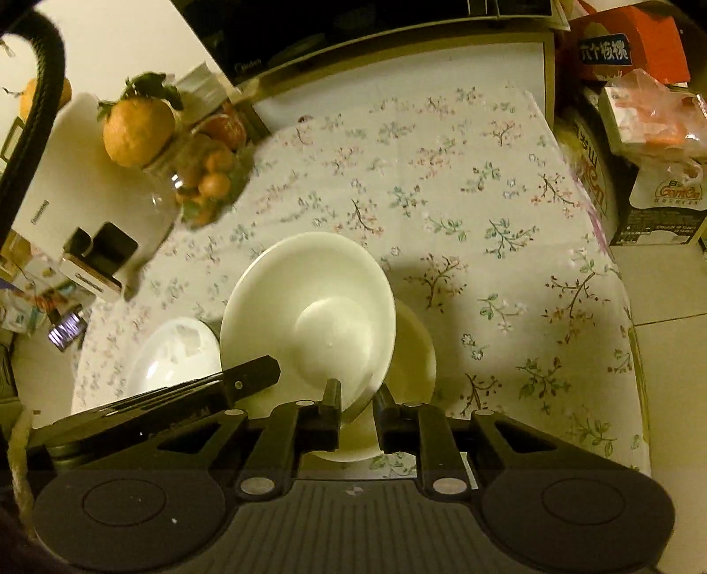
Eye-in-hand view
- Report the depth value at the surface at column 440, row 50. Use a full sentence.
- The range from the camera to the surface at column 440, row 50 is 34.8 cm.
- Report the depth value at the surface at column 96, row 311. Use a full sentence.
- The range from the camera to the surface at column 96, row 311 is 48.4 cm.
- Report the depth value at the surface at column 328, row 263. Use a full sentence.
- The range from the camera to the surface at column 328, row 263 is 17.8 cm.
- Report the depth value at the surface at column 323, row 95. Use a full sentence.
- The range from the camera to the surface at column 323, row 95 is 43.4 cm.
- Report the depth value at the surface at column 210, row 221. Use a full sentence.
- The range from the camera to the surface at column 210, row 221 is 42.2 cm.
